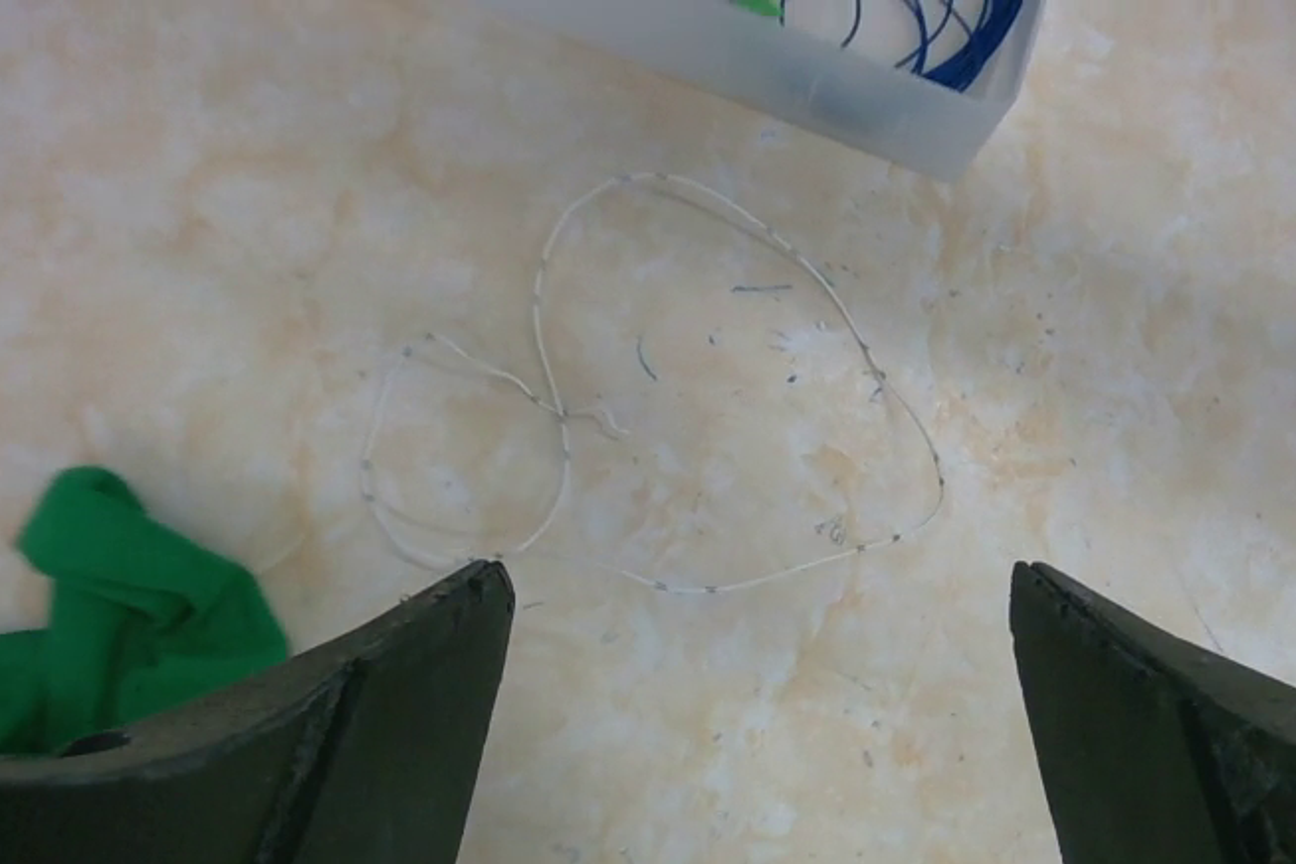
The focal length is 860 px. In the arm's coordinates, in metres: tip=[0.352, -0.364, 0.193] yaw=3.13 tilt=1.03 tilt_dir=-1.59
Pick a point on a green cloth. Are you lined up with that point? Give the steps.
Green cloth: at (159, 633)
Spot straight below the gripper: (746, 601)
Gap right in the picture ~ -0.198 m
Gap up in the picture ~ -0.013 m
Picture right, in the arm's axes = (cos(yaw), sin(yaw)) = (cos(3.13), sin(3.13)) = (-1.000, 0.012)
Picture up, in the arm's axes = (-sin(yaw), cos(yaw)) = (-0.012, -1.000)
Move = gap right * picture right + gap up * picture up = -0.198 * (-1.000, 0.012) + (-0.013) * (-0.012, -1.000) = (0.198, 0.011) m
Target = tip + move = (0.352, -0.364) + (0.198, 0.011) = (0.550, -0.353) m
Length of the move = sqrt(0.198**2 + 0.011**2) = 0.198 m
Lined up (within 0.02 m)? 0.198 >= 0.02, so no
